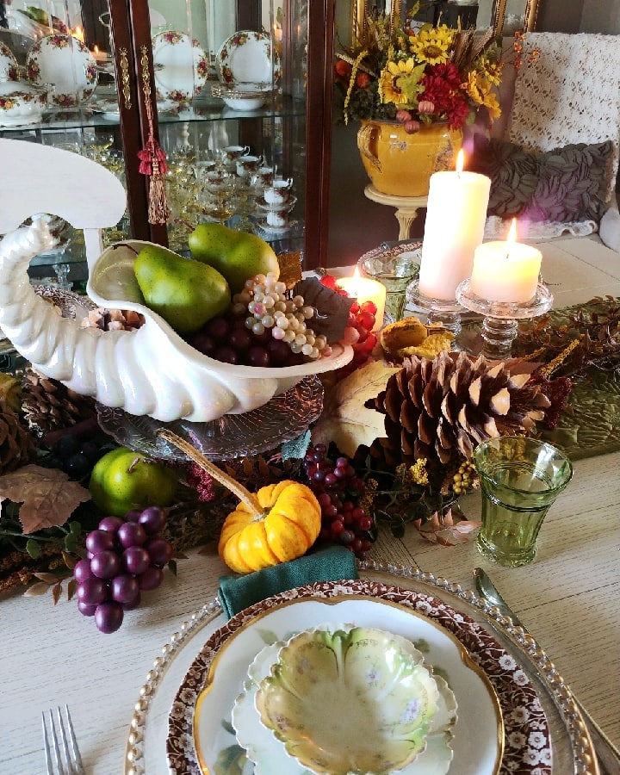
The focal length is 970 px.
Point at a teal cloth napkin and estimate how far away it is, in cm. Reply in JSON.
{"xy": [285, 577], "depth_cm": 90.3}
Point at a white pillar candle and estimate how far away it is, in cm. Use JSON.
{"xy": [451, 229], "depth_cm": 123.9}
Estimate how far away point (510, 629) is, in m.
0.862
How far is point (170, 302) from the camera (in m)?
0.941
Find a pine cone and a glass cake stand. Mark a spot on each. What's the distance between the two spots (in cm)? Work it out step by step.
Pine cone: pixel (453, 408), depth: about 100.1 cm
Glass cake stand: pixel (224, 428), depth: about 102.4 cm
Offset across the image: about 23.9 cm
Depth offset = 102.4 - 100.1 = 2.3 cm
Distance = sqrt(offset across the image^2 + depth offset^2) = sqrt(23.9^2 + 2.3^2) = 24.0 cm
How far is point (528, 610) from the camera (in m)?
0.919
